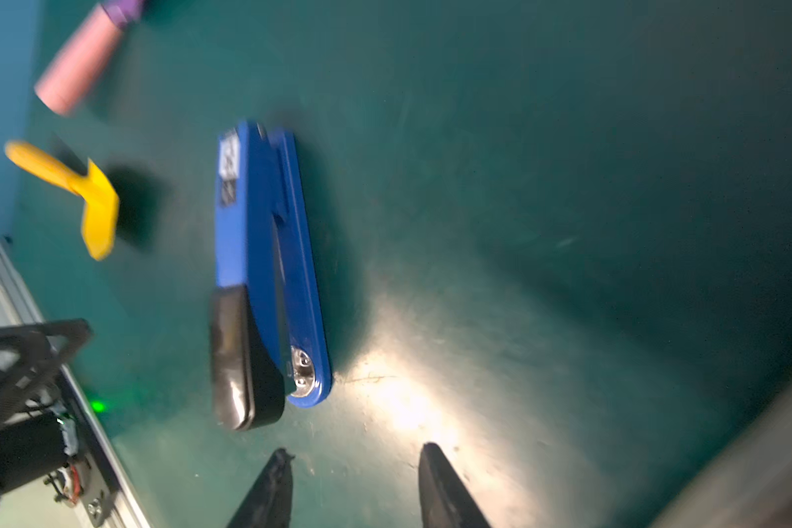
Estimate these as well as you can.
**To bring the blue stapler at 268,342 into the middle of the view after focusing on the pink handle at 76,67, should I tell the operator to pan left or right?**
right

**Does hugging the right side of the frame give more or less clearance from the blue stapler at 268,342 than hugging the left side?**
more

**Viewed upside down, would the blue stapler at 268,342 look higher in the photo than the pink handle at 76,67?**
yes

**Suppose a hand presses on the camera-view right side of the pink handle at 76,67 and shoves it sideways; will the pink handle at 76,67 go away from the gripper or toward the gripper?**
away from the gripper

